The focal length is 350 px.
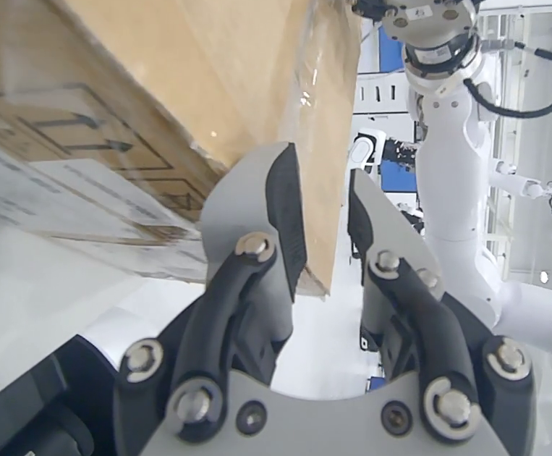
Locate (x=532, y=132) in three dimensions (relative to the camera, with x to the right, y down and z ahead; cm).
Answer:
(466.7, -168.2, 551.1)

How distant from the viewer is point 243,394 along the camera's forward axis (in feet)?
0.22

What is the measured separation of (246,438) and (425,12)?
0.917ft

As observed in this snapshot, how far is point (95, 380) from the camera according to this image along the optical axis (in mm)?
666

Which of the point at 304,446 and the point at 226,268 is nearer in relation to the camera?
the point at 304,446

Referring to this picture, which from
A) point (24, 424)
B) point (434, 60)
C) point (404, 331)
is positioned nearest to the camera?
point (404, 331)

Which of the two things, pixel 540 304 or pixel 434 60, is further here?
pixel 540 304

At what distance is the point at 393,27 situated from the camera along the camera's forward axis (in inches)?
9.84

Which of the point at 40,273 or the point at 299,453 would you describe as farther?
the point at 40,273

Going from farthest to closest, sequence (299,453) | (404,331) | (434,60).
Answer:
(434,60) > (404,331) > (299,453)

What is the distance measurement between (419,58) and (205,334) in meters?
0.30

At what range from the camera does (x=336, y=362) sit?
3.99 m

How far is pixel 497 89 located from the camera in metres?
0.31

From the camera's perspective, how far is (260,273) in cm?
8.8

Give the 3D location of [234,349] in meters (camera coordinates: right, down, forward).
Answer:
(-0.008, 0.025, 0.078)

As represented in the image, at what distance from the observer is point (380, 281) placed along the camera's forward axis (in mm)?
87

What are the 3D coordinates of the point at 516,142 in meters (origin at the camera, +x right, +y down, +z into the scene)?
(4.460, -1.535, 5.720)

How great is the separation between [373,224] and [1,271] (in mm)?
210

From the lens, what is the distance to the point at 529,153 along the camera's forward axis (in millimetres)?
5624

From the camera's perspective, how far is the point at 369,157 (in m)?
2.24

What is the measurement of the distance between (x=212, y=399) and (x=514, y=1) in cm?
606.0
